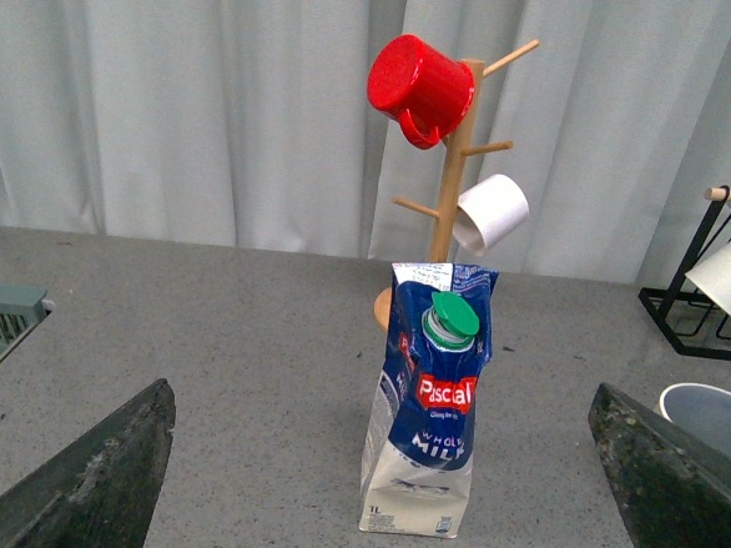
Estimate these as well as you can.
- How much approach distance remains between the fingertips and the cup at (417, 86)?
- Looks like 363 mm.
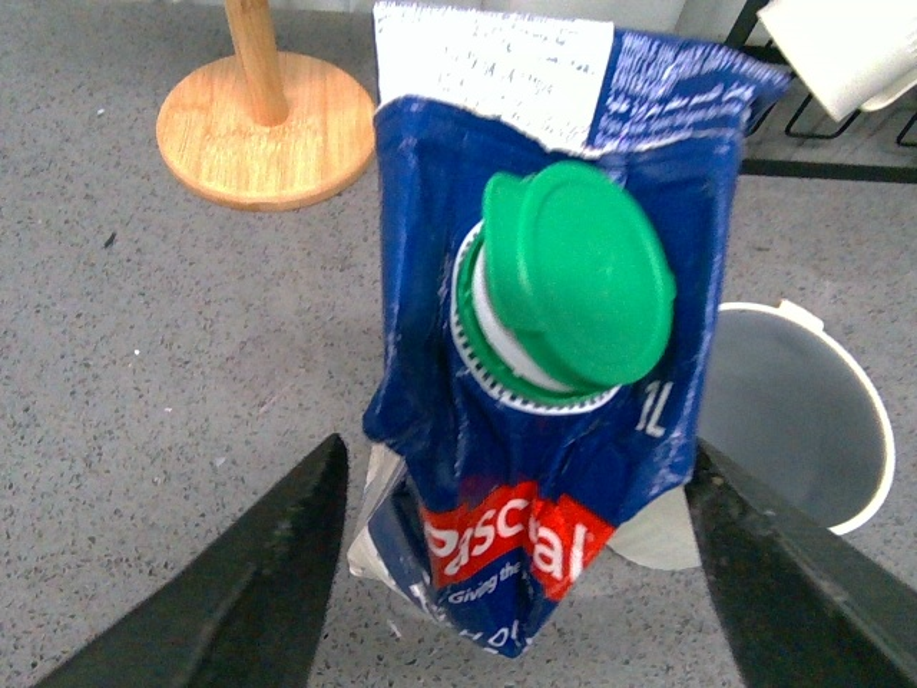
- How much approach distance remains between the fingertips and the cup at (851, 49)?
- Looks like 259 mm.
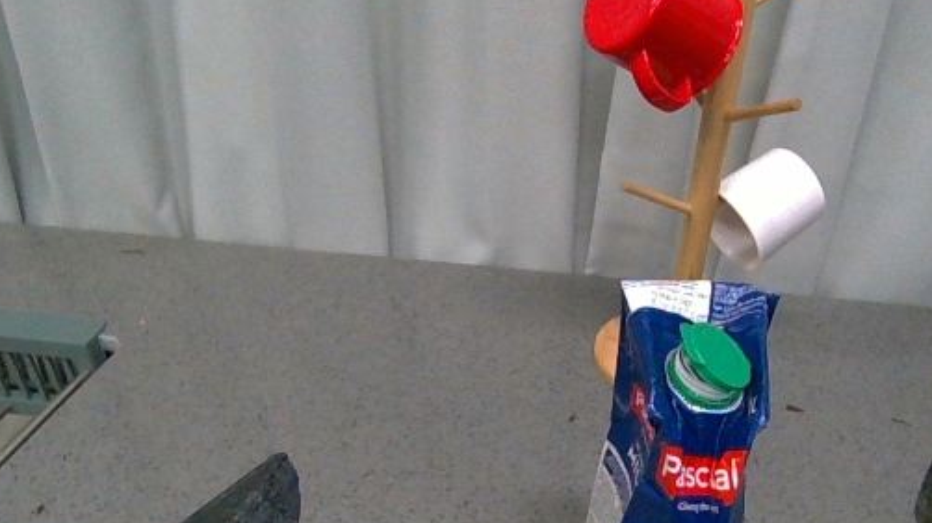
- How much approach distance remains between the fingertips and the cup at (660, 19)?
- Looks like 364 mm.
